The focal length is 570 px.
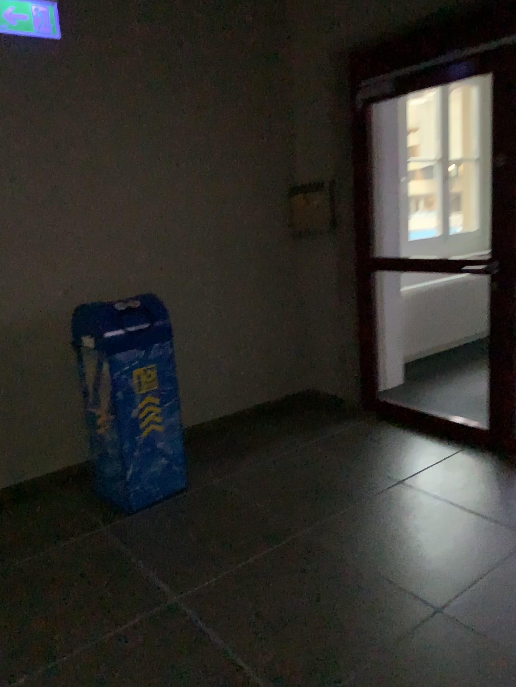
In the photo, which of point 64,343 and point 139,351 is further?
point 64,343

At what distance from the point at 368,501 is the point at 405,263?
5.05 ft

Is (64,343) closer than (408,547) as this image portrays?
No

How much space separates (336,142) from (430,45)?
0.92m

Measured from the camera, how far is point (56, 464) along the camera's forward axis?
335cm

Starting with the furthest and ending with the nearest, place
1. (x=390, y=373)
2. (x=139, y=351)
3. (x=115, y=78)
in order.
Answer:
1. (x=390, y=373)
2. (x=115, y=78)
3. (x=139, y=351)

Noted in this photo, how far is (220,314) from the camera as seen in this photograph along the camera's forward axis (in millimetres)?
3930

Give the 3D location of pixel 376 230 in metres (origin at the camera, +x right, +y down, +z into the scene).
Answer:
(0.86, -0.76, 4.13)

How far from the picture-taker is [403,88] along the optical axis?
11.1ft

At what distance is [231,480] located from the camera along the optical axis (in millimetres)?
3193

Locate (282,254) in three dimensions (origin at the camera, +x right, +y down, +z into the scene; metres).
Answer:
(0.19, -0.60, 4.20)

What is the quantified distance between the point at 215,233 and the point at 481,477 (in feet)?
7.23

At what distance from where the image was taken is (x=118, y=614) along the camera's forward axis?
2166 mm

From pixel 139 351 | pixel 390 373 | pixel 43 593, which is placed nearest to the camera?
pixel 43 593

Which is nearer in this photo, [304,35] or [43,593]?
[43,593]

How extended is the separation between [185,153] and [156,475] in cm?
199

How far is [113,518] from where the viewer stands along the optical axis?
2.88 m

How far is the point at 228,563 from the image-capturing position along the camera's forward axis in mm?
2426

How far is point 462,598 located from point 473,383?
9.54 ft

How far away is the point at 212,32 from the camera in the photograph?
363 centimetres

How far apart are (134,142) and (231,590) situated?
2519mm

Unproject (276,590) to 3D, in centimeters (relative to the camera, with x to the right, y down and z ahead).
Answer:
(8, 100, 223)

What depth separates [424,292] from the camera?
15.8 feet
